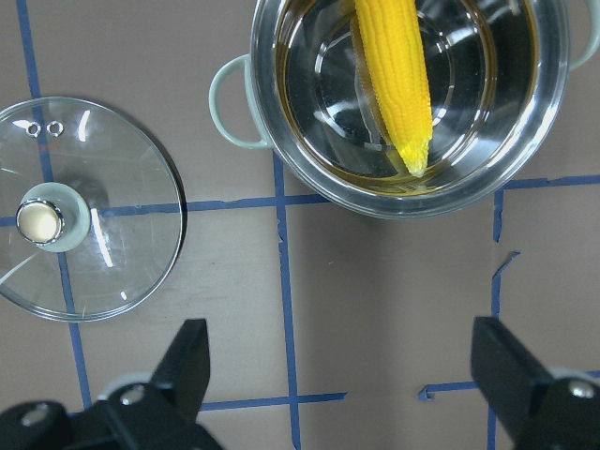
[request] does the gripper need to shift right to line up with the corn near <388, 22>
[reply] Yes
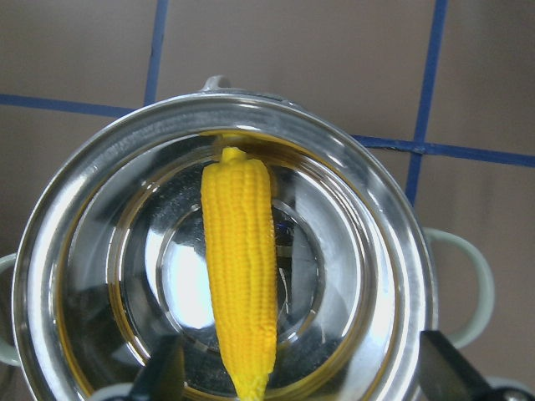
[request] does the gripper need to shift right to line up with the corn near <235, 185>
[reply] No
